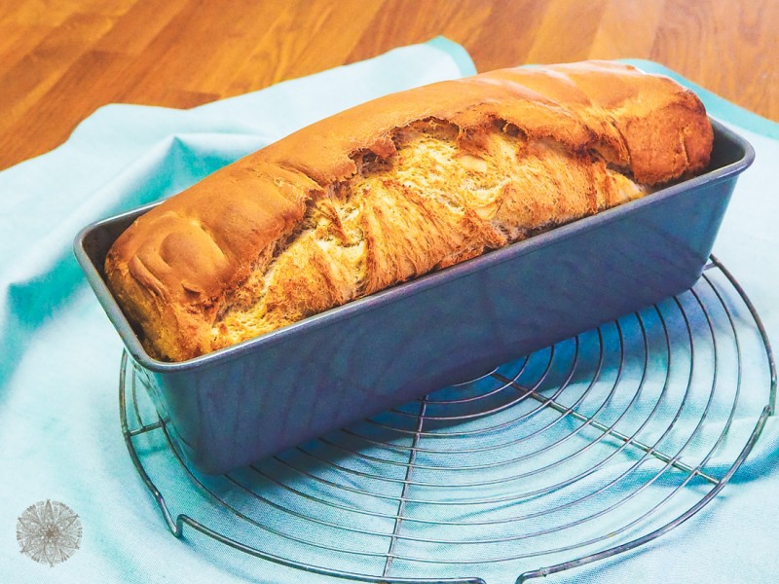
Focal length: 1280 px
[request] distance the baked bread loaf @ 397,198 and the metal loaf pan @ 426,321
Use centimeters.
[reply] about 6cm
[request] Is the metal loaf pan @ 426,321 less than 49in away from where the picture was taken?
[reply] yes
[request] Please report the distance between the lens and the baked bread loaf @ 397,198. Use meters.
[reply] about 0.56m
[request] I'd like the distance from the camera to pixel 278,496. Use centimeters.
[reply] about 57cm
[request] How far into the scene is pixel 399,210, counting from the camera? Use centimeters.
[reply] about 56cm
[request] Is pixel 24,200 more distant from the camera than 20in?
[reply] yes
